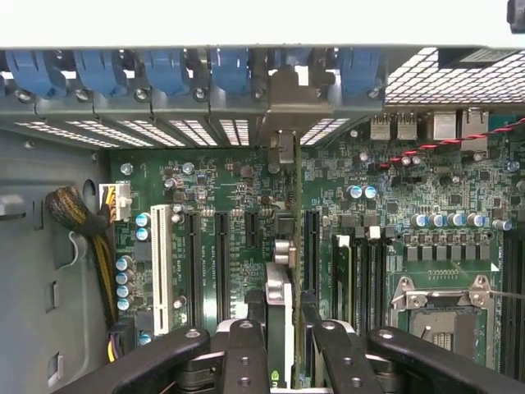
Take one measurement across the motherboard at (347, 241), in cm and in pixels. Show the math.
True size ≈ 27.4 cm
Endpoints: (115, 225), (503, 252)
Size in the image = √((503 - 115)² + (252 - 225)²) = 389 px
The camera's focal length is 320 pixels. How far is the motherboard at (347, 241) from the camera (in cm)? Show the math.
Distance = focal length · true size / size in the image = 320 · 27.4 / 389 = 22.5 cm
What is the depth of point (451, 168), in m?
0.23
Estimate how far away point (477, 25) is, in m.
0.07
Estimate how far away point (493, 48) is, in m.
0.08
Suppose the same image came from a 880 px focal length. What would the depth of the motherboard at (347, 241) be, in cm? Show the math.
Distance = focal length · true size / size in the image = 880 · 27.4 / 389 = 62.0 cm
